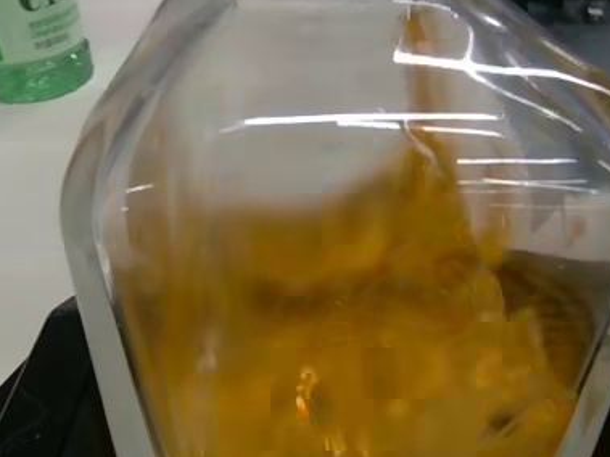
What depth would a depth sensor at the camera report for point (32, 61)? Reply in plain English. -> The photo places point (32, 61) at a depth of 32.5 cm.
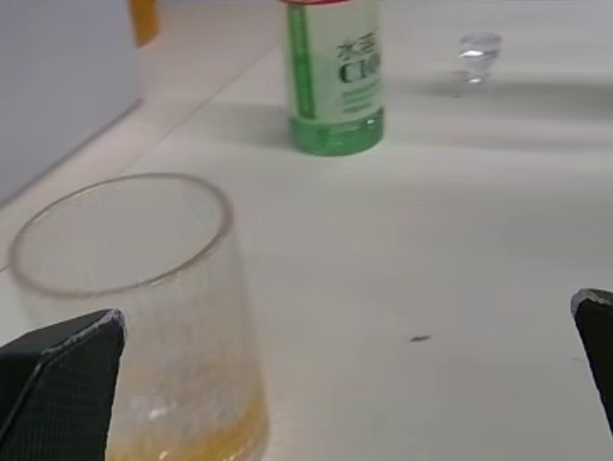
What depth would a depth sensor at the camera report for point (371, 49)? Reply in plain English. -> The photo places point (371, 49) at a depth of 40.9 cm.
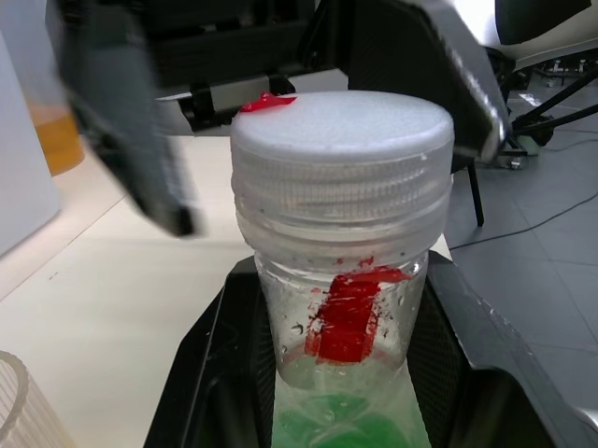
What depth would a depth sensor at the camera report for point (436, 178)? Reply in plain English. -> The photo places point (436, 178) at a depth of 5.6 cm.
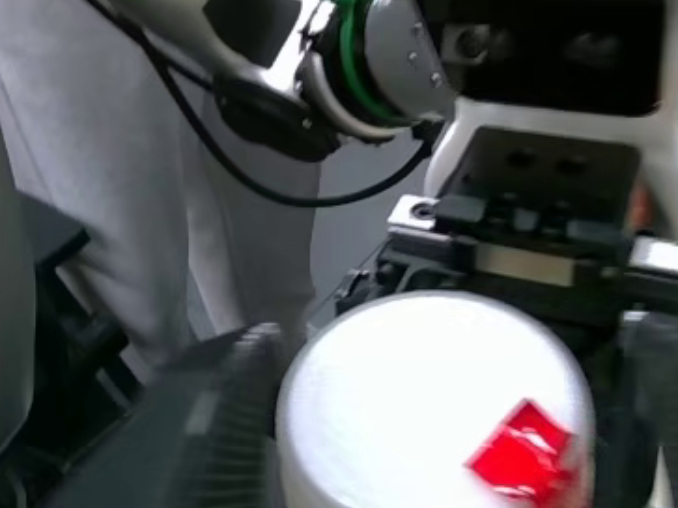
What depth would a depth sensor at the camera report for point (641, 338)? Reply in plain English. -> The photo places point (641, 338) at a depth of 7.8 cm.
